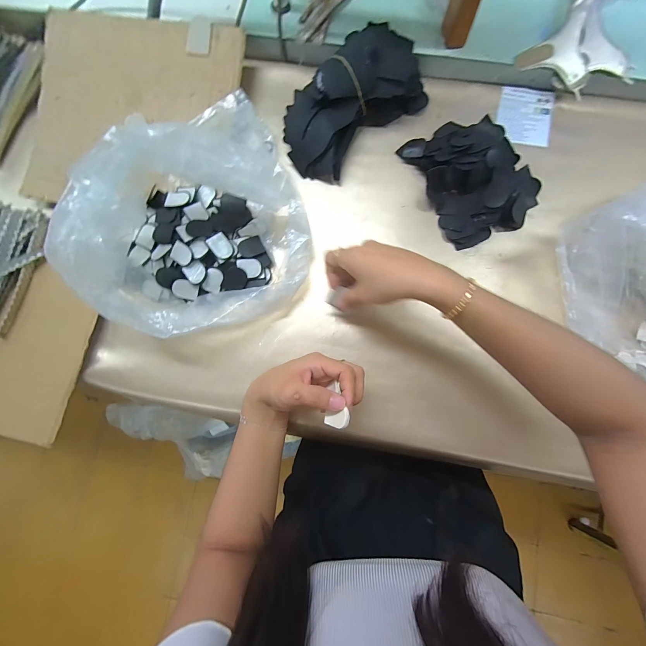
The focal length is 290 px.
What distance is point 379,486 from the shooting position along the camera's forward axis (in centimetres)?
41.8

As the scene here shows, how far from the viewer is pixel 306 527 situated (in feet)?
1.352

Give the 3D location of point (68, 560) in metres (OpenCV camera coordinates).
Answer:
(-1.101, 1.027, 1.248)

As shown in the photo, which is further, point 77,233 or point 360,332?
point 360,332

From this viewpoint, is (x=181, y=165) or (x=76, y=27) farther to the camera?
(x=76, y=27)

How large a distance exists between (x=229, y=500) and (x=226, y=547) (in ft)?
0.147

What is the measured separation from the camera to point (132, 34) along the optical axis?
0.414 metres

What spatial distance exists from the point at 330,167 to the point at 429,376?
0.312 metres

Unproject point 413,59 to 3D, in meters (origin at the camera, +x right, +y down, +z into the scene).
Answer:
(0.120, -0.350, 0.384)

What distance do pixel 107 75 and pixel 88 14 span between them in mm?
81

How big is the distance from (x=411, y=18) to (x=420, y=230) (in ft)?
1.038

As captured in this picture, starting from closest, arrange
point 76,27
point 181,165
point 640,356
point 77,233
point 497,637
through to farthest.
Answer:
point 497,637 < point 77,233 < point 181,165 < point 640,356 < point 76,27

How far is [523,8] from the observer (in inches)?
16.35

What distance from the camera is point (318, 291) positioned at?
1.295 ft

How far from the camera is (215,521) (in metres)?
0.328

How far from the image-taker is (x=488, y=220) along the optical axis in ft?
1.231

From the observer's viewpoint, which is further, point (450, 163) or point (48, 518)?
point (48, 518)

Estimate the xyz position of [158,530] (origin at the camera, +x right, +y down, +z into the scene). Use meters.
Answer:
(-0.772, 0.975, 1.353)

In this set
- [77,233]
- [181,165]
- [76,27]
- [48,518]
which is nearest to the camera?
[77,233]

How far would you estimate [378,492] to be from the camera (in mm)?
411

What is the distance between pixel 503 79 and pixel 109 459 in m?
1.636

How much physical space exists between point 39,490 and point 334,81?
5.586ft

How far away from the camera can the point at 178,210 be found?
0.385 meters
